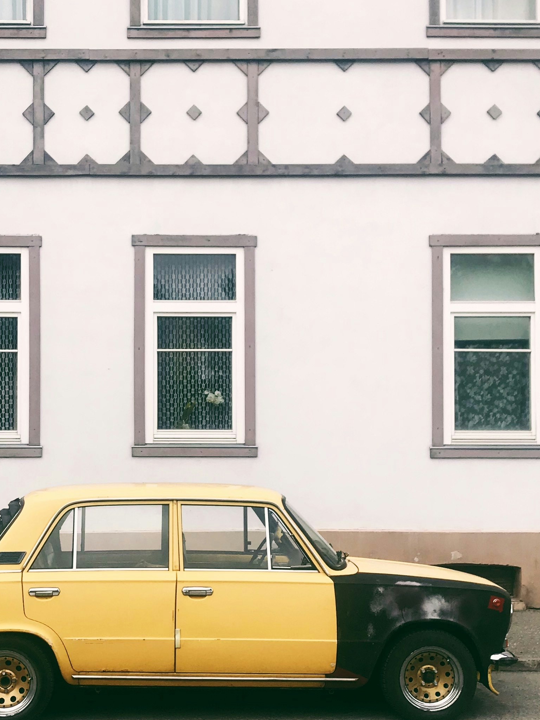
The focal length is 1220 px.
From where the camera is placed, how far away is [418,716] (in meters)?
7.57

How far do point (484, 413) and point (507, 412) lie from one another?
0.22m

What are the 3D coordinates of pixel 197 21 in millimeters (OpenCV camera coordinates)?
(-711, -3262, 11952)

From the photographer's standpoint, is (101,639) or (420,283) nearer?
(101,639)

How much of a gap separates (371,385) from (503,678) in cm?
345

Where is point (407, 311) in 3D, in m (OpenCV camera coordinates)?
(1.31, -0.46, 11.84)

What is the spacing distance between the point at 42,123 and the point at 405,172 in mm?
3488

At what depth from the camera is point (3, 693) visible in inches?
287

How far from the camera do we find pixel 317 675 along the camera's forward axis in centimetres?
750

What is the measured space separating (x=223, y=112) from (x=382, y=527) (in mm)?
4233

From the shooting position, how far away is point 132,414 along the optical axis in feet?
37.8

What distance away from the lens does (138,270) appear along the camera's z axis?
458 inches

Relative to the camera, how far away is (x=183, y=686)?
297 inches

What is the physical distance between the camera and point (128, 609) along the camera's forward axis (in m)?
7.37

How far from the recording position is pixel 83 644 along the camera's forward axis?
7319 millimetres

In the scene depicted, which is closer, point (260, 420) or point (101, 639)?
point (101, 639)

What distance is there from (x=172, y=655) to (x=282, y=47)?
6617mm

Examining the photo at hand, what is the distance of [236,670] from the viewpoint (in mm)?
7431

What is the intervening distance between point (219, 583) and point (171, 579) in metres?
0.30

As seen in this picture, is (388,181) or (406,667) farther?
(388,181)

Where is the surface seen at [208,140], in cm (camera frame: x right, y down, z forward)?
(-59, -209, 1175)
